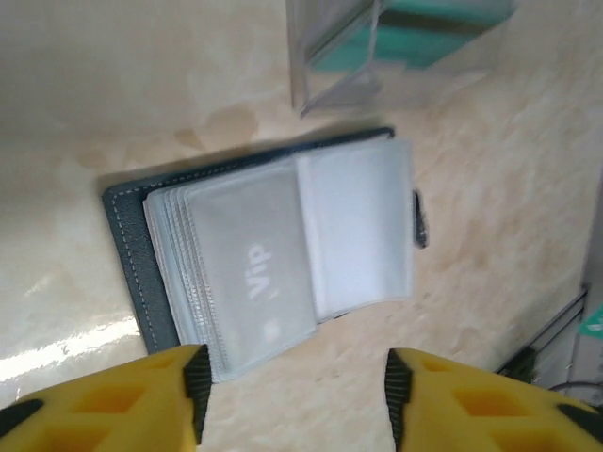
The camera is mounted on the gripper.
In this photo, of the point at (316, 292) and the grey card near (254, 273), the one closer to the camera is the grey card near (254, 273).
The distance between the camera and the card holder near (132, 245) comes out to 6in.
The distance from the camera to the point at (211, 429) is 7in.
In camera coordinates, the point at (487, 180) has a depth of 12in.
